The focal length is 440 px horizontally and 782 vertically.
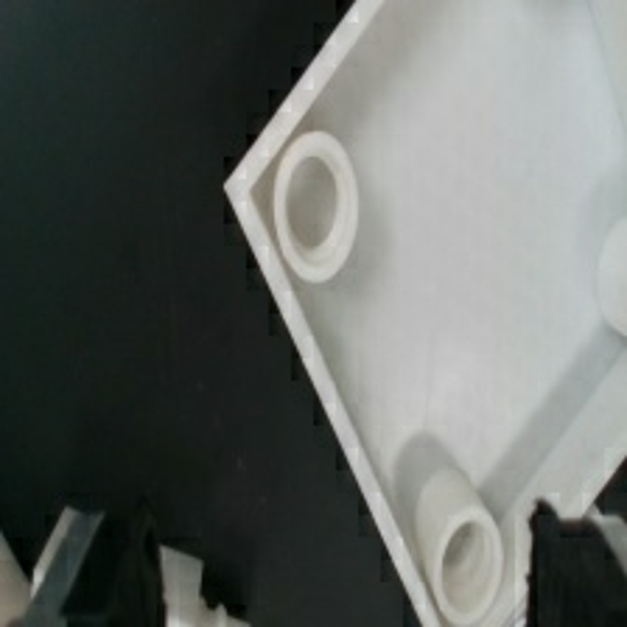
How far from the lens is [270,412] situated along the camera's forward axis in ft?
0.681

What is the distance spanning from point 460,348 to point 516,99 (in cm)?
6.9

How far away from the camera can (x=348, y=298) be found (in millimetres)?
201

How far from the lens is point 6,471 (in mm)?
193

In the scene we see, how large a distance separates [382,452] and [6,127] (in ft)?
0.587

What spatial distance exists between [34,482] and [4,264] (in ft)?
0.181

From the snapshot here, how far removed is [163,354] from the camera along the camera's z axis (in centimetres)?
19.7

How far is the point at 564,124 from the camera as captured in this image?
206 millimetres

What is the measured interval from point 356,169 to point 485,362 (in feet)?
0.272

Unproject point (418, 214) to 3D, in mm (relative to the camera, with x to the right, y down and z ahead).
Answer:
(46, -24, 201)

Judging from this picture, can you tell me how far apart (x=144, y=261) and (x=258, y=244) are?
0.059 metres

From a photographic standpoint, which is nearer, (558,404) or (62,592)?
(62,592)

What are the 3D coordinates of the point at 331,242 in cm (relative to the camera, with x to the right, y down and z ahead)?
(0.6, -1.5, 18.2)

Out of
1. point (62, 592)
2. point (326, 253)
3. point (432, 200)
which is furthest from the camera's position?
point (432, 200)

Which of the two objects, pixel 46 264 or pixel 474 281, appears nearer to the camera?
pixel 46 264

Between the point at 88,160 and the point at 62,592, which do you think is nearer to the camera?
the point at 62,592

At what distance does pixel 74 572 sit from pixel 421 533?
16.8 cm

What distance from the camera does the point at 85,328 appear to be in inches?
7.54

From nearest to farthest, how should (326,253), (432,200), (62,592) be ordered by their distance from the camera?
(62,592) < (326,253) < (432,200)

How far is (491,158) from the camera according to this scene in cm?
20.3

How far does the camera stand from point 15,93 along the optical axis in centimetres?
17.7

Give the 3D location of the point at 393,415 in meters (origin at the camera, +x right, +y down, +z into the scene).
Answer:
(0.036, 0.029, 0.211)

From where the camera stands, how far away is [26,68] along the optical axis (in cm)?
17.7
